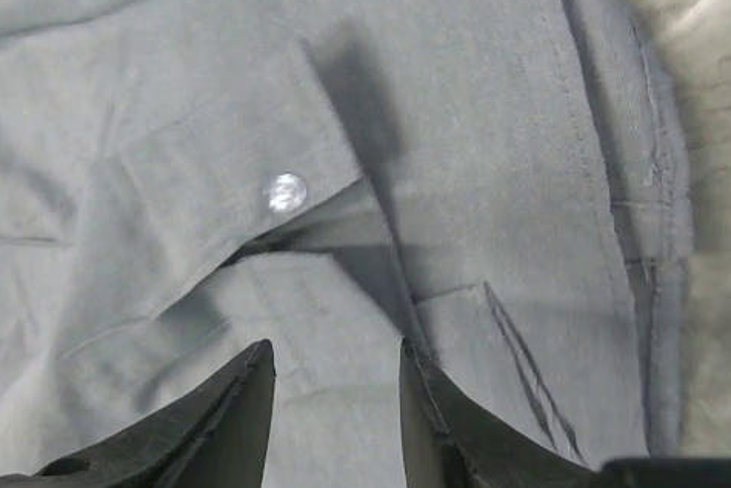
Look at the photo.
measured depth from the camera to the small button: 20 centimetres
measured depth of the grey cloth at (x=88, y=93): 27 centimetres
